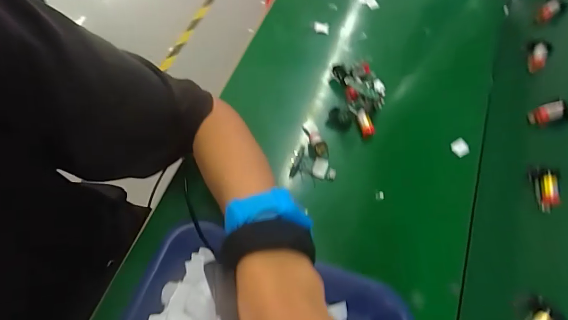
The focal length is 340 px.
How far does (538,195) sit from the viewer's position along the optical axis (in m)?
0.419

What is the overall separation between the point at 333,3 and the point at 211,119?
32.2cm

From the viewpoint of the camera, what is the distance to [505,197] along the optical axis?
1.149 meters

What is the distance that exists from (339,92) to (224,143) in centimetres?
22.4

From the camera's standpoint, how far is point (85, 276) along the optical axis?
1.349 ft

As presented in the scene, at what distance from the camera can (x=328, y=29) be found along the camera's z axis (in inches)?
20.47

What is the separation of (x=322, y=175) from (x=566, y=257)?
106.2 centimetres

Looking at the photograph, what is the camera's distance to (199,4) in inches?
59.84

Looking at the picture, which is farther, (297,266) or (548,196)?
(548,196)

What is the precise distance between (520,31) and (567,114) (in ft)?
0.502

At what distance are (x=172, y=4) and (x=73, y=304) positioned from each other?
1423 millimetres

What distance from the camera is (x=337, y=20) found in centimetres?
52.5

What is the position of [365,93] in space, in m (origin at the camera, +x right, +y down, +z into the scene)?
(0.102, -0.082, 0.433)

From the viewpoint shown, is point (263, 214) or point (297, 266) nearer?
point (297, 266)

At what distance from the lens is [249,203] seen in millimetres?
239

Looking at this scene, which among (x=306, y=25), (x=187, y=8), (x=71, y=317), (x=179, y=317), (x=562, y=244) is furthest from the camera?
(x=187, y=8)

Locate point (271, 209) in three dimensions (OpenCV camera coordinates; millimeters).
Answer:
(-8, 34, 235)

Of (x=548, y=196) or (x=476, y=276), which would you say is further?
(x=476, y=276)

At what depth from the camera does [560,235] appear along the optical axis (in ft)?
3.509

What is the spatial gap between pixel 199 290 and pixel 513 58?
1.848 feet

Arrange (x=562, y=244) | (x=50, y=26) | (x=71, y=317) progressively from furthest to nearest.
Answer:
(x=562, y=244) > (x=71, y=317) > (x=50, y=26)

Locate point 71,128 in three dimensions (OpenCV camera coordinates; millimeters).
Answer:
(-197, -29, 317)

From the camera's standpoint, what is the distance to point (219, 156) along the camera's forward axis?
1.067ft
